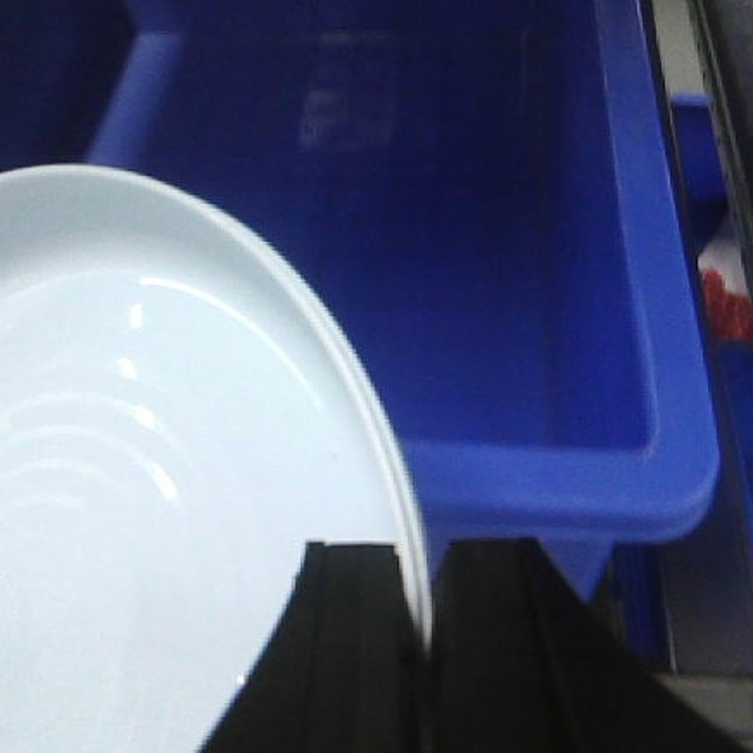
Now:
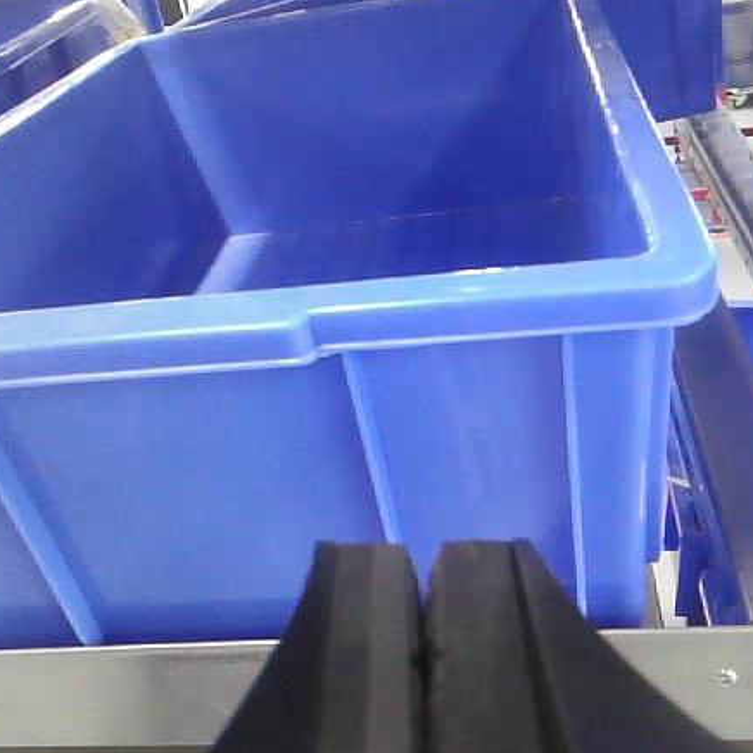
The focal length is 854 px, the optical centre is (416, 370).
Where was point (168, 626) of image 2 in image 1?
hidden
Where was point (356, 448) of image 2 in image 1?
hidden
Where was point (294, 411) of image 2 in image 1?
hidden
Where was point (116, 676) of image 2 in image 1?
hidden
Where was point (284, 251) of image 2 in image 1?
[203, 73]
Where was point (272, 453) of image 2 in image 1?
hidden
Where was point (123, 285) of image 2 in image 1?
[11, 138]
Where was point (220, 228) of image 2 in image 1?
[124, 29]
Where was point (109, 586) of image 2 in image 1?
hidden
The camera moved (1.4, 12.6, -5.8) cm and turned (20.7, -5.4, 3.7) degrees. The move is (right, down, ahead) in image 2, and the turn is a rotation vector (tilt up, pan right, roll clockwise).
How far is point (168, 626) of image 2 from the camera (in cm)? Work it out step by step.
Match in image 1: hidden, so can't triangulate
Depth by eye: about 35.7 cm
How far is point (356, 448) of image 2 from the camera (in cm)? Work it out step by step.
Match in image 1: hidden, so can't triangulate
Depth by eye: about 29.0 cm
